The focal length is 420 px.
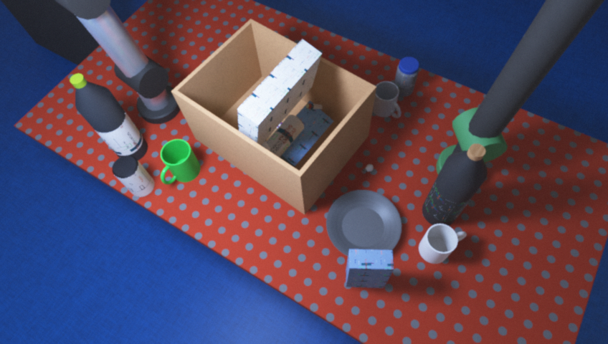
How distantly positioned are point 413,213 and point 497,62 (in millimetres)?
1467

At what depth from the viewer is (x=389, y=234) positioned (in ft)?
3.467

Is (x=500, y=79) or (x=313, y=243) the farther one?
(x=313, y=243)

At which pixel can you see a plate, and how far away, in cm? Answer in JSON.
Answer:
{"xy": [363, 222], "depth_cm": 108.2}

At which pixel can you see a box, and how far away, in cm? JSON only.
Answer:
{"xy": [368, 268], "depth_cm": 85.7}

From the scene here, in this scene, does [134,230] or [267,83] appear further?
[134,230]

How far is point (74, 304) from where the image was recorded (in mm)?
1706

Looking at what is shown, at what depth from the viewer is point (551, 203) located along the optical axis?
1.087 metres

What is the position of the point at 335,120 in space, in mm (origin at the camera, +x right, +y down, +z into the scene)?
(93, -150, 1232)

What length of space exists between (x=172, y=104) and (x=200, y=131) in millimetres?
178

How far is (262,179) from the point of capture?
1109mm

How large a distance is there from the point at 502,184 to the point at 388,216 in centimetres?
32.1

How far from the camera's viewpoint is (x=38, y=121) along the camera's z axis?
1286 millimetres

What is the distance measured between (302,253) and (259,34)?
598 mm

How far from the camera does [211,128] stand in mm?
1057

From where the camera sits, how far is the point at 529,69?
2.448ft

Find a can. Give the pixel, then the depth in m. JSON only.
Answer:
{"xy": [133, 175], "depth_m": 1.055}

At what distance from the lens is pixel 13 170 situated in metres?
2.014

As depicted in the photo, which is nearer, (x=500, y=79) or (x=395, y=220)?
(x=500, y=79)

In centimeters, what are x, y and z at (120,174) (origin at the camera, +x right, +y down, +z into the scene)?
(-45.6, 0.6, 104.6)
